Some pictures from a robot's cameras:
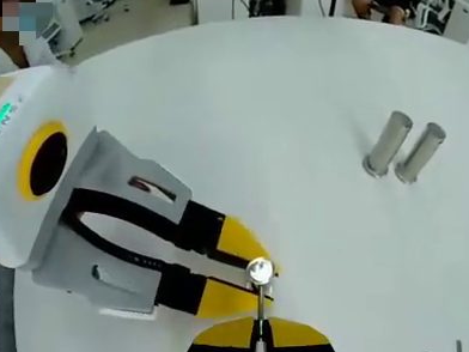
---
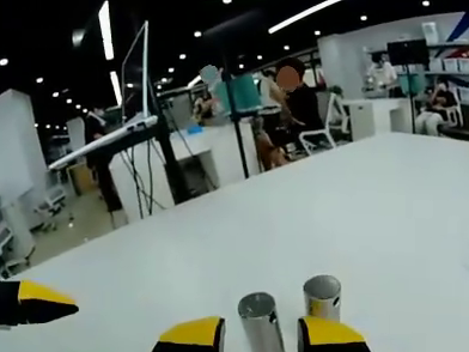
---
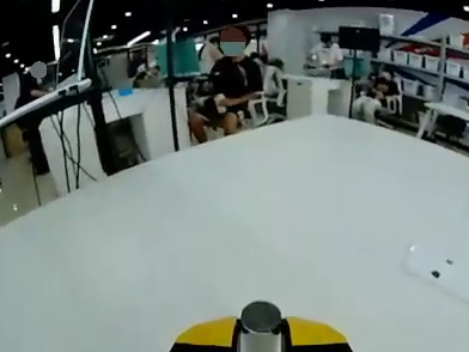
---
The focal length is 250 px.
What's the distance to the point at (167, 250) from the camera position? The point at (167, 250) sits about 24.3 centimetres away.
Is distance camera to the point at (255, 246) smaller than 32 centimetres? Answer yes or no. Yes.
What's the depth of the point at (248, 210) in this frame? 30.5 centimetres or so.
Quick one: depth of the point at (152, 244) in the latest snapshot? 25.2 centimetres, roughly.
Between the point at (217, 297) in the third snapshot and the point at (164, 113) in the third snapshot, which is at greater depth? The point at (164, 113) in the third snapshot is further away.
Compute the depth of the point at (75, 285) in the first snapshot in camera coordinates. Looks like 9.2 centimetres.
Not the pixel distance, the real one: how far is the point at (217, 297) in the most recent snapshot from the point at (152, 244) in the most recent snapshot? Close to 10.0 centimetres.
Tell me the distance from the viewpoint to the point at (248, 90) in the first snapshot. I'd estimate 28.4 centimetres.
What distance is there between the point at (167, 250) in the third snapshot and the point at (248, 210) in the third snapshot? Around 11.2 centimetres.
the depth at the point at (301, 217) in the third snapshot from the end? The camera is 19.2 centimetres from the point at (301, 217) in the third snapshot from the end.
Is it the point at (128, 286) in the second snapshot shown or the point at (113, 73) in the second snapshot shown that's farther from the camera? The point at (113, 73) in the second snapshot shown, by depth.
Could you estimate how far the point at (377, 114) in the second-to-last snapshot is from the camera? Approximately 284.7 centimetres.
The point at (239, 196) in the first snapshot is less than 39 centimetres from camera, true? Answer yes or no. Yes.
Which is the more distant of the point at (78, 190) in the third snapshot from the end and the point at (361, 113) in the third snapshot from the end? I think the point at (361, 113) in the third snapshot from the end.
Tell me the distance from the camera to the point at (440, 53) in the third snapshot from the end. It's about 38.3 centimetres away.
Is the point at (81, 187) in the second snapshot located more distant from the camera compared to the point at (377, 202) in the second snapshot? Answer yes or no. Yes.
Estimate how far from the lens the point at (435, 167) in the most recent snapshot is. I'd estimate 42.3 centimetres.
